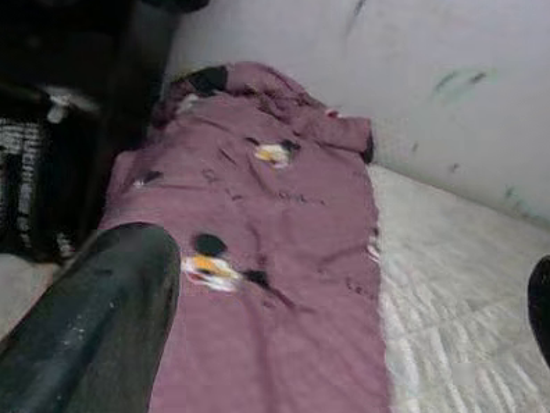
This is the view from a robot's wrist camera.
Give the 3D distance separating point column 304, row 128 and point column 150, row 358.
1.26 m

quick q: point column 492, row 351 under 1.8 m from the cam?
yes

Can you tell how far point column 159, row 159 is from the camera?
1.05 m

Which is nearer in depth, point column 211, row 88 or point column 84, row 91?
point column 84, row 91

